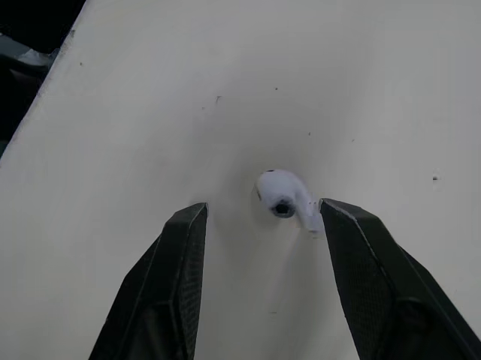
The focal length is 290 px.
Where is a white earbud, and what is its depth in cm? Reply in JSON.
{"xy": [281, 190], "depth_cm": 10.5}
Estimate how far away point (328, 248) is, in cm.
11.5
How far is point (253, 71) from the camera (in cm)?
10.9
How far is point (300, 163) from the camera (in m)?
0.11
